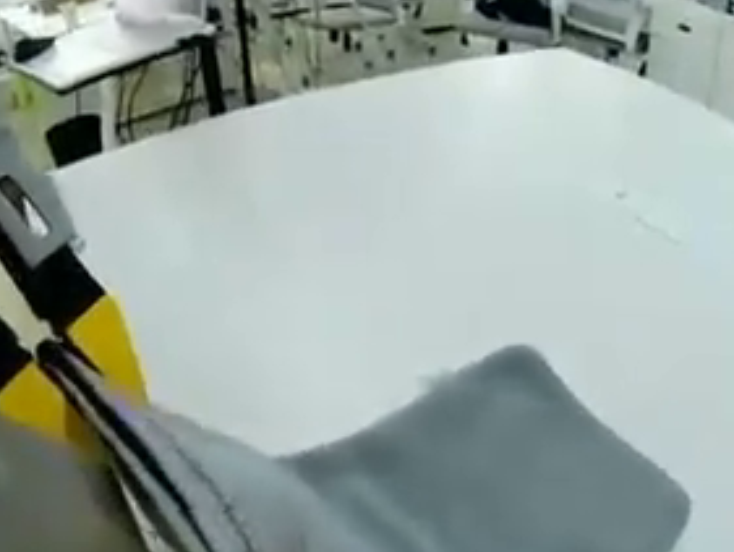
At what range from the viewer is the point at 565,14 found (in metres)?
2.599

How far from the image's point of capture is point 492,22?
2.594 meters

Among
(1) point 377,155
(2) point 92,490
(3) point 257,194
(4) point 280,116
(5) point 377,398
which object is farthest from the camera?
(4) point 280,116

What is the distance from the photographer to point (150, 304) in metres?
0.446

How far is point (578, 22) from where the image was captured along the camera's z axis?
104.97 inches

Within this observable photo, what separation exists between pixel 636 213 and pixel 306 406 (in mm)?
455

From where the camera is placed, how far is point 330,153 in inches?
26.82

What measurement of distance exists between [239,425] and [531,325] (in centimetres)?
24.2

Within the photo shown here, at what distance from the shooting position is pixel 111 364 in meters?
0.174

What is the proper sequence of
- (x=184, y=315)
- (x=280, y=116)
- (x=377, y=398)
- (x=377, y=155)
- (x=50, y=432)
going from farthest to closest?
(x=280, y=116)
(x=377, y=155)
(x=184, y=315)
(x=377, y=398)
(x=50, y=432)

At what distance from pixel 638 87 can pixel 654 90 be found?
0.038 metres

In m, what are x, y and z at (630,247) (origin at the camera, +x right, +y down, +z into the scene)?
(0.279, -0.034, 0.536)

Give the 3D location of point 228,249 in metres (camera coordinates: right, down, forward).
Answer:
(-0.129, -0.025, 0.511)

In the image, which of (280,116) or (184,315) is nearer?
(184,315)

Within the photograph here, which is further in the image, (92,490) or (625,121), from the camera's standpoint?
(625,121)

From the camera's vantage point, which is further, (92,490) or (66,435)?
(92,490)

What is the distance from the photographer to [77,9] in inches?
93.14

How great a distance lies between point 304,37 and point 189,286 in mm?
3232

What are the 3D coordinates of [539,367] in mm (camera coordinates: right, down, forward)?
(129, 63, 392)

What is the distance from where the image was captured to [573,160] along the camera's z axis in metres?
0.694

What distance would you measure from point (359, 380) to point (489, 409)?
94 millimetres

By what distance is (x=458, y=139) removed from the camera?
0.724 meters

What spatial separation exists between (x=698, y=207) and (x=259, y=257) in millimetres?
549
